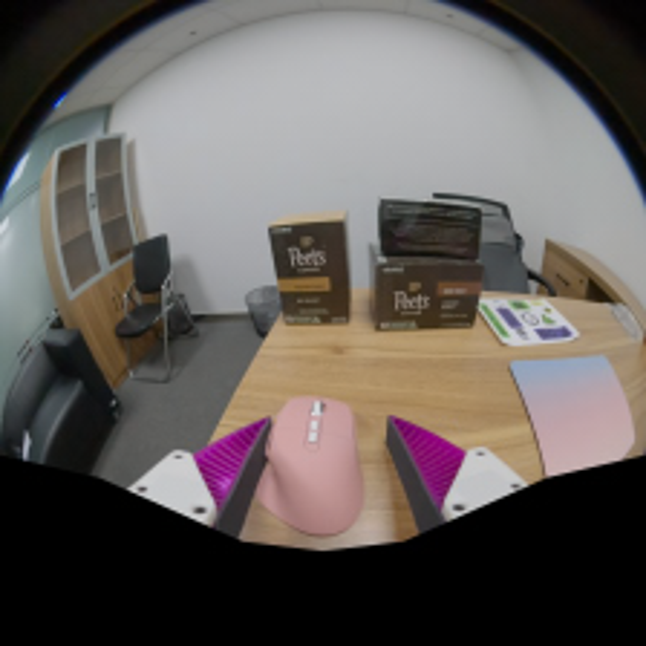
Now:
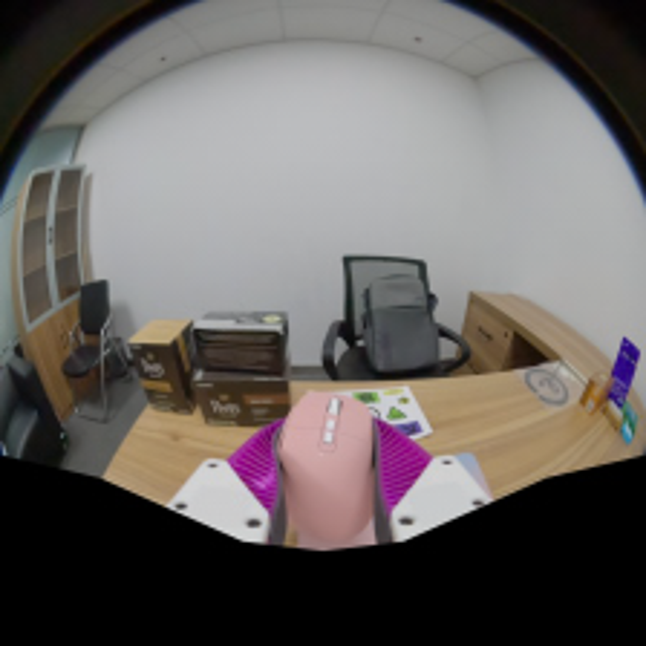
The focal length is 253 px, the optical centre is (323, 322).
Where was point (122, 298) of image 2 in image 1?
[184, 253]
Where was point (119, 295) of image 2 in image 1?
[180, 250]
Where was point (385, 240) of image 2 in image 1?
[464, 184]
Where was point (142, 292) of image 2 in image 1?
[209, 243]
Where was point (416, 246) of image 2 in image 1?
[493, 192]
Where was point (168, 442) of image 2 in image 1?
[329, 357]
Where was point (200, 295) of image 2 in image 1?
hidden
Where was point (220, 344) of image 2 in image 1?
[416, 219]
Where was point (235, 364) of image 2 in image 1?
[429, 245]
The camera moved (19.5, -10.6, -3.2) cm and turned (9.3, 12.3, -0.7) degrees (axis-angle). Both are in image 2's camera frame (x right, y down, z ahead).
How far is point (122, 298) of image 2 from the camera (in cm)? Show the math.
Same point in image 1: (184, 253)
Lens distortion: too large to triangulate
Depth by eye ≈ 150.0 cm
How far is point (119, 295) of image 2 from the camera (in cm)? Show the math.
Same point in image 1: (180, 250)
Lens distortion: too large to triangulate
Depth by eye ≈ 148.9 cm
